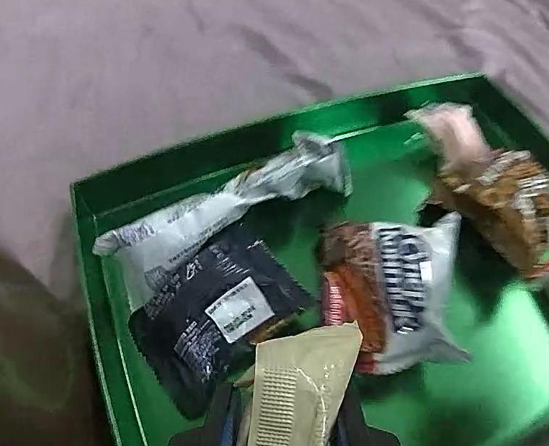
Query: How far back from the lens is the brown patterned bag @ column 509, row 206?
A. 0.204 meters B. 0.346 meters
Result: A
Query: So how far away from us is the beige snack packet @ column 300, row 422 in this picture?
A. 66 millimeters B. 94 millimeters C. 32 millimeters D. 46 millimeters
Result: B
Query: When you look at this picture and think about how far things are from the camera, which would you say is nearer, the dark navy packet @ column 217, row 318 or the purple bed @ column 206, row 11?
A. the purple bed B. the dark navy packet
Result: B
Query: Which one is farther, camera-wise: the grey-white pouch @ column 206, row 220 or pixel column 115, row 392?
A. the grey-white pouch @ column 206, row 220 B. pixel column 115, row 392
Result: A
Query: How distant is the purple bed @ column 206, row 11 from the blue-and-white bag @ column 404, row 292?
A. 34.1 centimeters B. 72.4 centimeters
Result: A
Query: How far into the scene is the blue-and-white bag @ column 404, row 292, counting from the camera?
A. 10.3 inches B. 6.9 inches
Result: B
